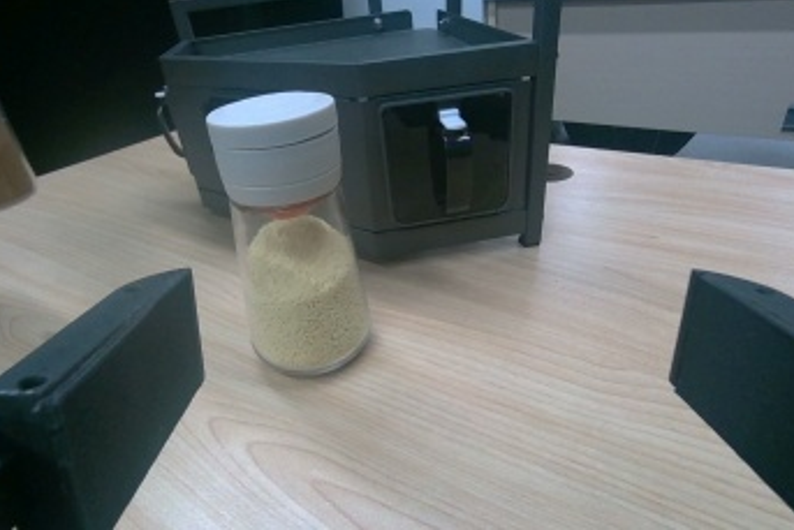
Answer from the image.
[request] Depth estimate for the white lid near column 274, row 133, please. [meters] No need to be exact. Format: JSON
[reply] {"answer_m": 0.23}
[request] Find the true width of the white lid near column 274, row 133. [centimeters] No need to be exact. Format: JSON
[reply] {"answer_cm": 6}
